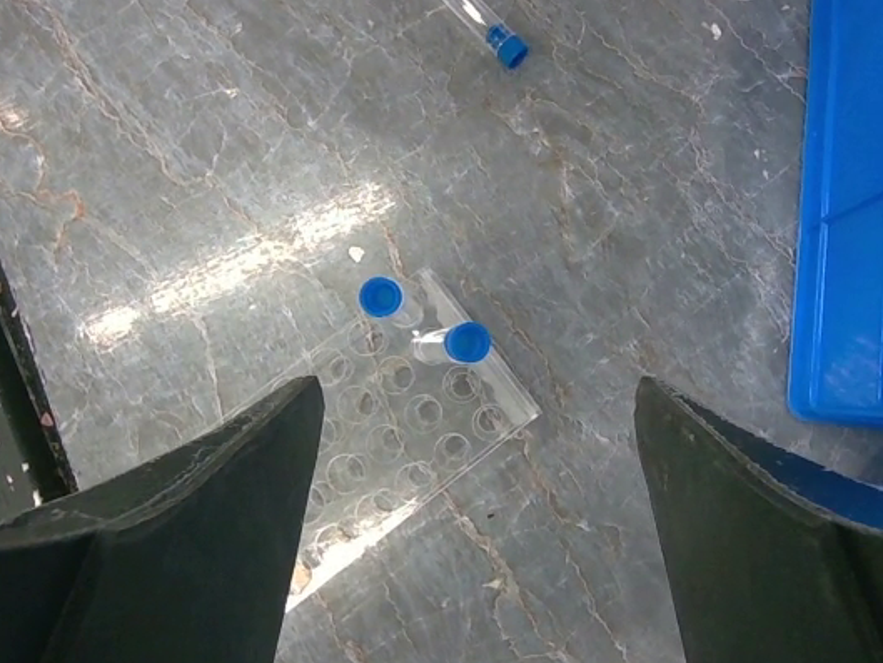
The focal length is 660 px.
The distance from the gripper fingertips to the blue cap located at (468, 341) is what? No need to be exact. Answer in a sentence.
The blue cap located at (468, 341) sits 5 cm from the gripper's fingertips.
